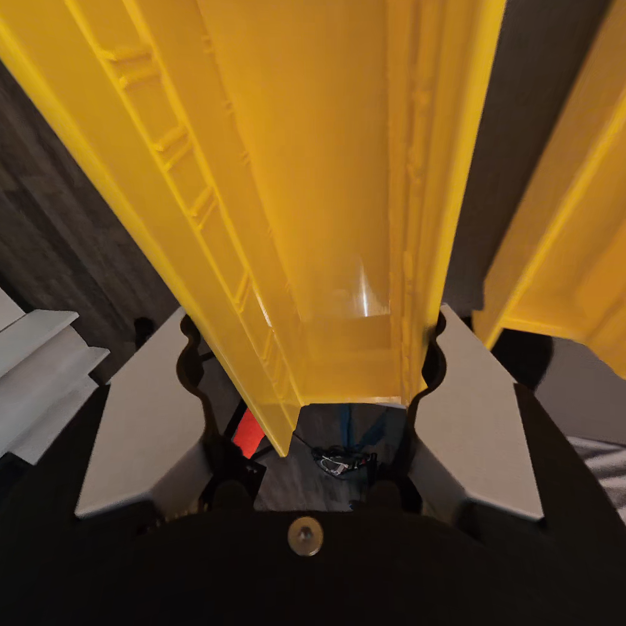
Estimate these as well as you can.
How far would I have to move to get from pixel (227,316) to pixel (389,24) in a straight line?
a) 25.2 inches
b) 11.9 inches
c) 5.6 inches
c) 5.6 inches
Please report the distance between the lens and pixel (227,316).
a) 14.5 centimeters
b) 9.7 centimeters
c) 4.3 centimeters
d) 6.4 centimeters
a) 14.5 centimeters
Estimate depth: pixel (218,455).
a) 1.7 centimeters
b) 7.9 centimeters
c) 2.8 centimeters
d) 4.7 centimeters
b) 7.9 centimeters
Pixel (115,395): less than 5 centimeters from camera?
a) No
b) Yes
a) No
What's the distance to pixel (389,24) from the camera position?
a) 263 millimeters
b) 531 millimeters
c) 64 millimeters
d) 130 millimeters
d) 130 millimeters
